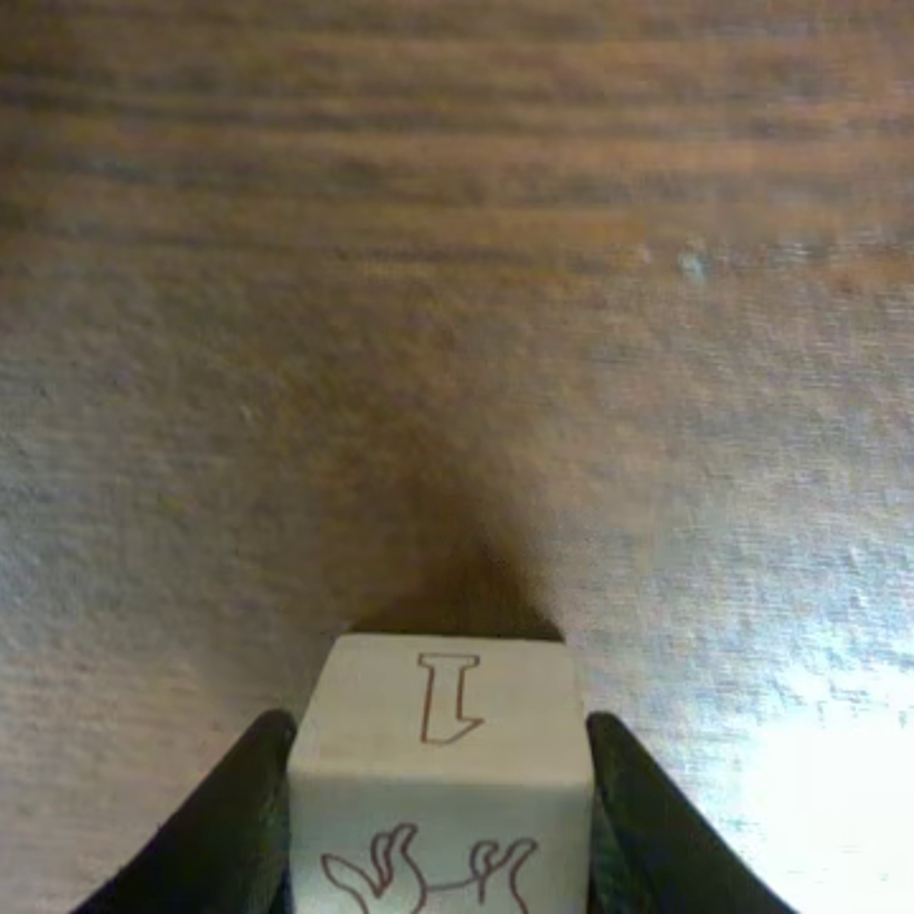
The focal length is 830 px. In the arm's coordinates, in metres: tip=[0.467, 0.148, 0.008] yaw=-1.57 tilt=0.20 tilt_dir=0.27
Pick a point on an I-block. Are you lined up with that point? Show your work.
I-block: at (443, 760)
Spot straight below the gripper: (432, 756)
Error right in the picture: about 0.002 m
Error up in the picture: about 0.008 m
Picture right, in the arm's axes = (cos(yaw), sin(yaw)) = (cos(-1.57), sin(-1.57)) = (0.001, -1.000)
Picture up, in the arm's axes = (-sin(yaw), cos(yaw)) = (1.000, 0.001)
Move = error right * picture right + error up * picture up = 0.002 * (0.001, -1.000) + 0.008 * (1.000, 0.001) = (0.008, -0.002) m
Goal = tip + move = (0.467, 0.148) + (0.008, -0.002) = (0.475, 0.146) m
Distance to move = sqrt(0.008^2 + (-0.002)^2) = 0.008 m
Lined up (within 0.02 m)? 0.008 < 0.02, so yes
